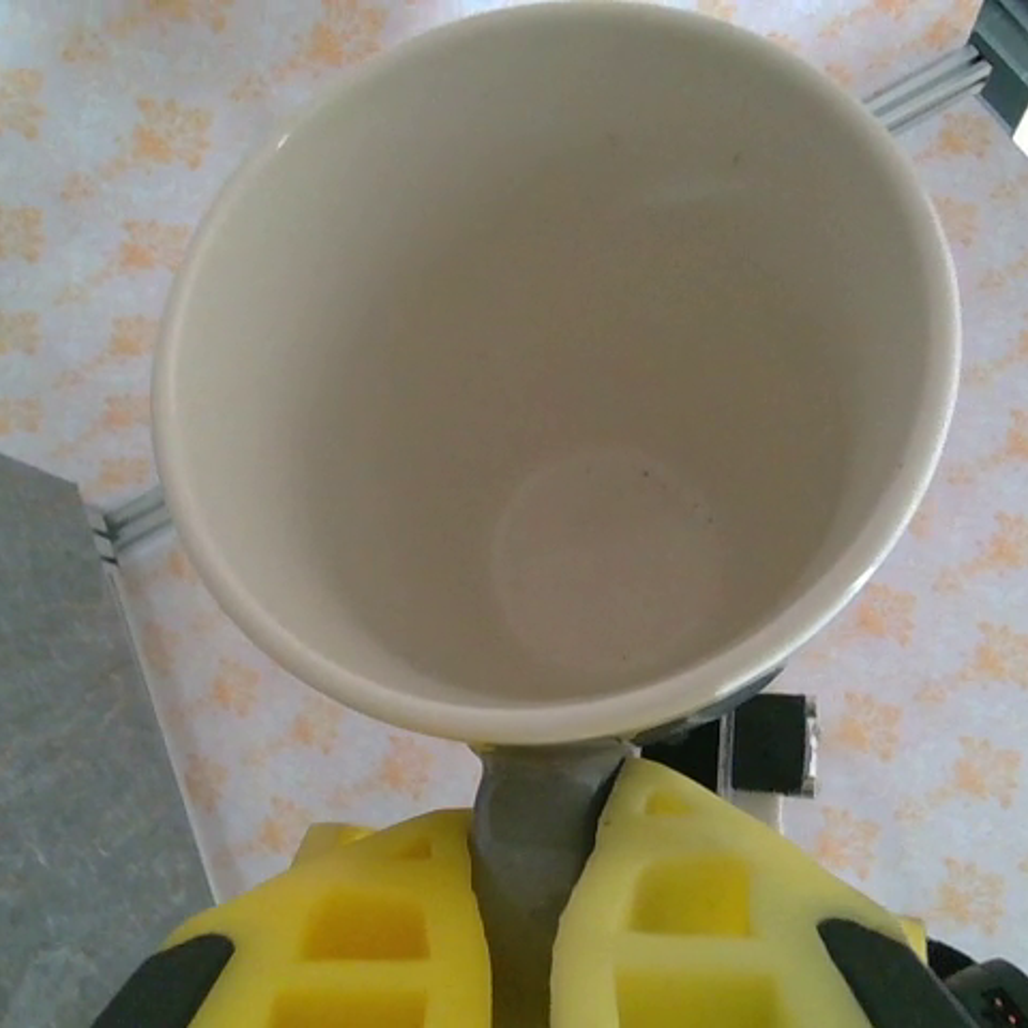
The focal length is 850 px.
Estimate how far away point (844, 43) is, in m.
0.71
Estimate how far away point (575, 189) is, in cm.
11.2
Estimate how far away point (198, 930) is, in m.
0.07
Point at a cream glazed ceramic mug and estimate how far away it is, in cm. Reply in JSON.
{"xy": [557, 363], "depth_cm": 13.4}
